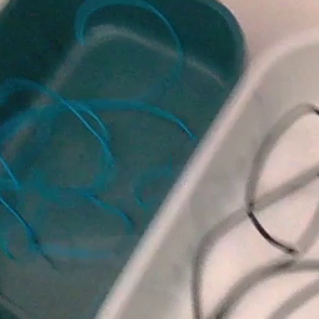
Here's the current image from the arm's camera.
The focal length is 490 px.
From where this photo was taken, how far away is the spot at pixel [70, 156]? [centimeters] The spot at pixel [70, 156] sits about 35.9 centimeters away.
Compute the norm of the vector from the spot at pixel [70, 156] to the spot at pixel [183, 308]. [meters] 0.134 meters or so.
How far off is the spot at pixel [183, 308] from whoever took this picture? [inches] Estimated at 11.6 inches.
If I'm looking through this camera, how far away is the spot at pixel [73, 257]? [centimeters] 33.2 centimeters.
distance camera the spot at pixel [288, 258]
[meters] Its depth is about 0.290 meters.
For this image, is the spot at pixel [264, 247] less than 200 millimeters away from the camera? no
